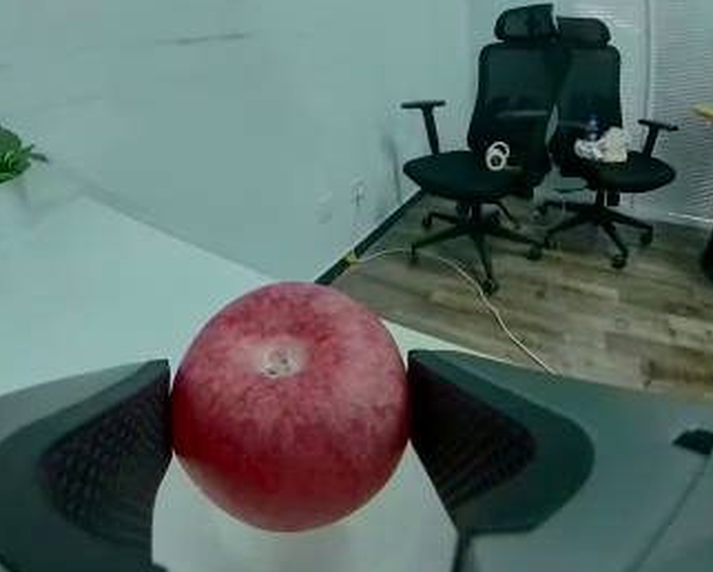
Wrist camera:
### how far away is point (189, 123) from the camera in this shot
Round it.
29 in.

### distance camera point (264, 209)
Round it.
43 in.

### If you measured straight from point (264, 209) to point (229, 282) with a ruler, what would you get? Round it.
33 in.

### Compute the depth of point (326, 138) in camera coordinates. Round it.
49 in.

